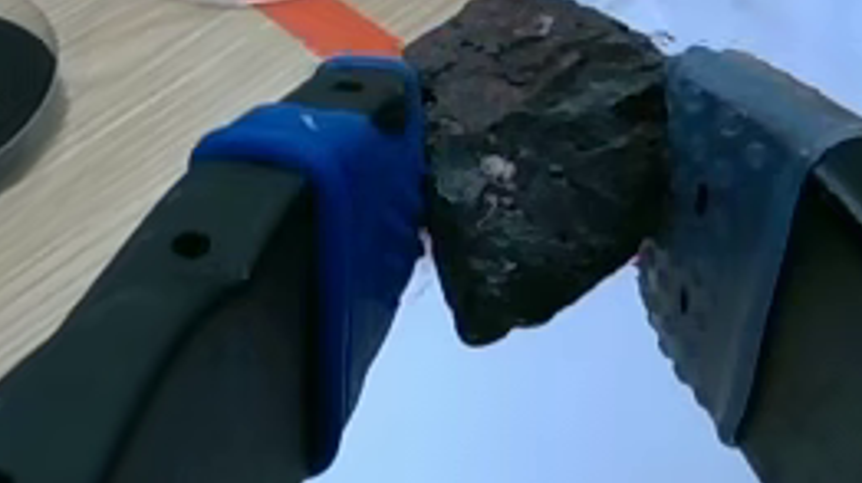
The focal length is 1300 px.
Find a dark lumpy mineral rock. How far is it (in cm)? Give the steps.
Pixel: (547, 93)
Edges: (428, 176), (666, 145)
Size in the image = √((666 - 428)² + (176 - 145)²) = 240 px
Physical size ≈ 2.4 cm
Distance from the camera = focal length × physical size / size in the image = 1300 × 2.4 / 240 = 13.0 cm
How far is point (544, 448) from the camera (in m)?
0.285
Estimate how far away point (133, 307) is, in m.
0.091
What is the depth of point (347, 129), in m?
0.118
